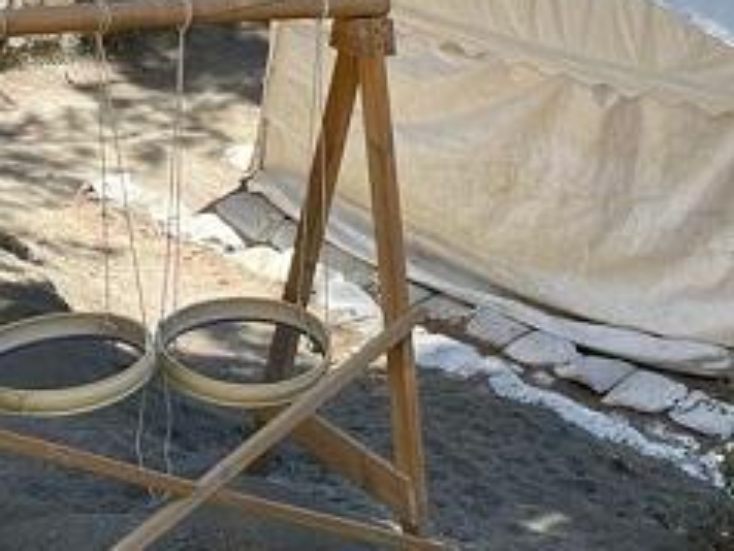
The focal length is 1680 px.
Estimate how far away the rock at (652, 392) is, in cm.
687.5
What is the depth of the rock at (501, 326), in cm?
737.9
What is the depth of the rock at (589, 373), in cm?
702.3
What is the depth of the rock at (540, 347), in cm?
719.1
